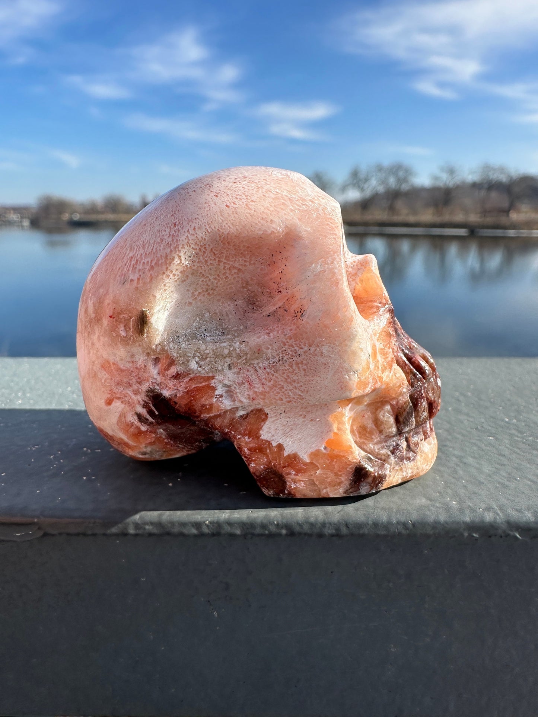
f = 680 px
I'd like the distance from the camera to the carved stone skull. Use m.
0.13

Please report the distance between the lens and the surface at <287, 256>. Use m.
0.13

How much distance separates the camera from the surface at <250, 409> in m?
0.13

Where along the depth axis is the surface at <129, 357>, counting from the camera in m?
0.13

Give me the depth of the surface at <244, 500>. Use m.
0.14

